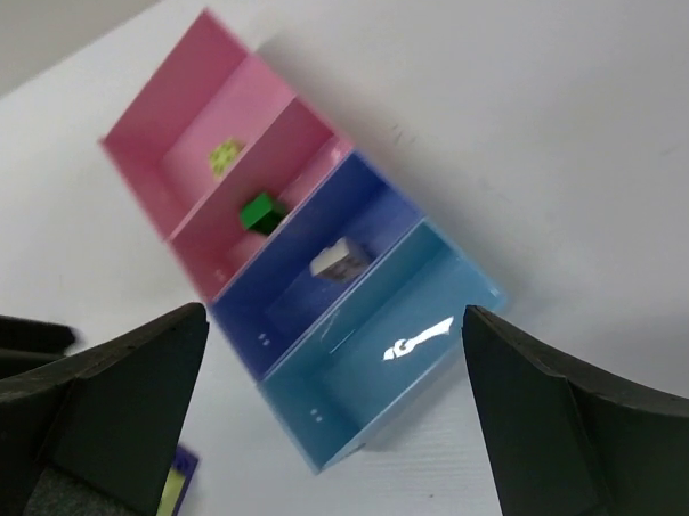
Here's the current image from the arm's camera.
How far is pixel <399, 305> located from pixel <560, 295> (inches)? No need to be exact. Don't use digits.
Five inches
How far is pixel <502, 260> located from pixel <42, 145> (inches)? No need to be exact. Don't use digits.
Twenty-four inches
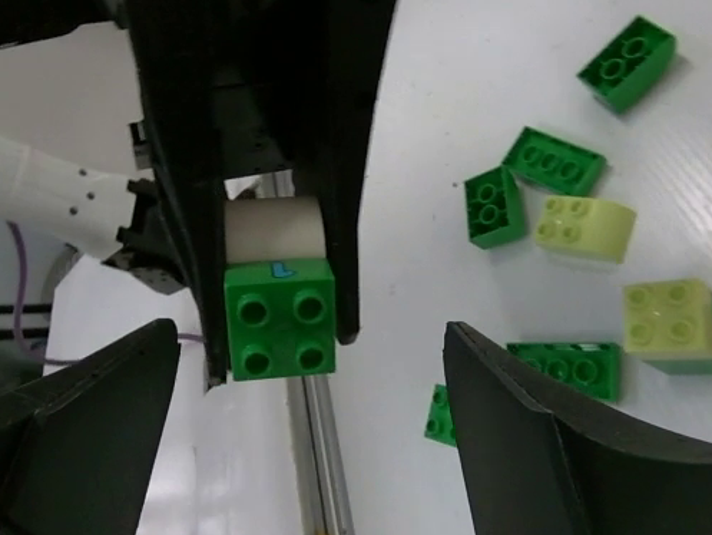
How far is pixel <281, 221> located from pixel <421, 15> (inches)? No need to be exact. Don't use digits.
Sixteen inches
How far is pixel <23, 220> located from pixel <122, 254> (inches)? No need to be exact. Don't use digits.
Three inches
